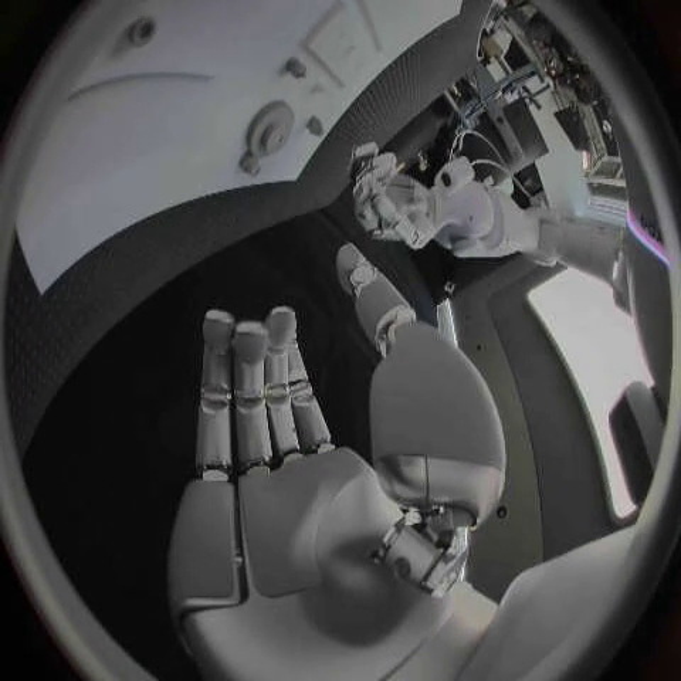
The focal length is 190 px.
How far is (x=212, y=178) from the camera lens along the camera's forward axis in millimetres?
158

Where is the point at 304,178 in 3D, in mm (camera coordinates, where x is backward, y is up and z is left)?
(-357, 282, 67)

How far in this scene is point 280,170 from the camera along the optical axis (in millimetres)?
257

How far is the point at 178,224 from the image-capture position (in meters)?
0.166

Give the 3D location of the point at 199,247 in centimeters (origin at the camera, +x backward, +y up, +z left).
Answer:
(-24.5, 11.7, 21.5)

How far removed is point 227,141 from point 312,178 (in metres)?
0.301

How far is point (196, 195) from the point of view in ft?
0.516

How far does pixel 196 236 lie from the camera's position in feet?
0.713

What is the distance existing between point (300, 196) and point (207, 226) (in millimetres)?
273

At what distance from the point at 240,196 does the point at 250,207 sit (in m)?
0.054

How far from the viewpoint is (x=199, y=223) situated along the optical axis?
203mm

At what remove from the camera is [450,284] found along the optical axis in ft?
9.555

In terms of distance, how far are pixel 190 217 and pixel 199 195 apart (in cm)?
3.3

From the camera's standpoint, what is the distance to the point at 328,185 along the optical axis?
1.677 ft

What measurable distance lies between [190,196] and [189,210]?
0.022m

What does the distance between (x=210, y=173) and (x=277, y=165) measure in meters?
0.120

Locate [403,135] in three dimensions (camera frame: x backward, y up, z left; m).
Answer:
(-0.977, 1.122, -0.470)

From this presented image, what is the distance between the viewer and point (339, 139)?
31.2 cm
